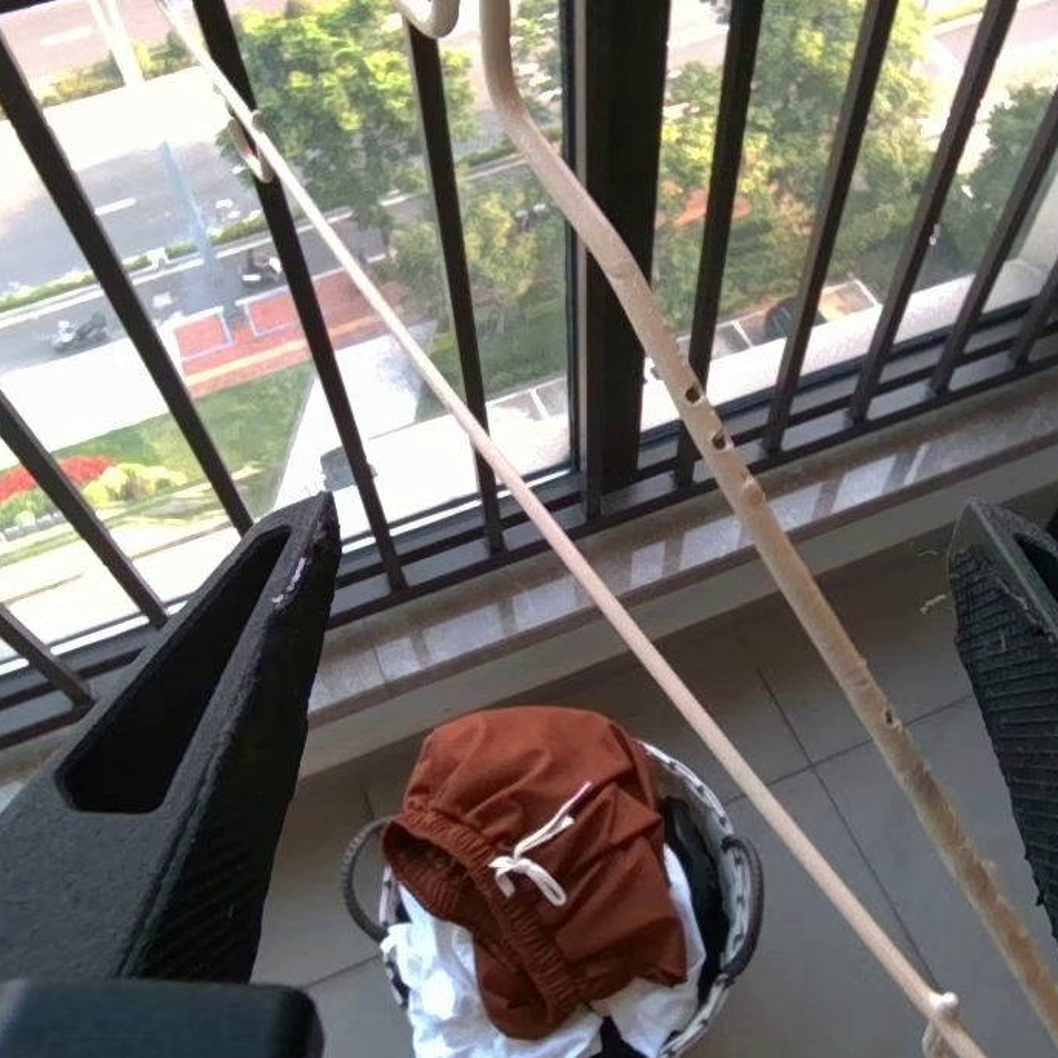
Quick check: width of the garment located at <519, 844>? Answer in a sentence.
My estimate is 23.5 centimeters.
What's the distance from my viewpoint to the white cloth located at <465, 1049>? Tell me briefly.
Approximately 93.8 centimeters.
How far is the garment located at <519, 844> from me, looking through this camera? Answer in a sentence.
It's 93.1 centimeters away.
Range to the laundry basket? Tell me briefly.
About 102.6 centimeters from the camera.
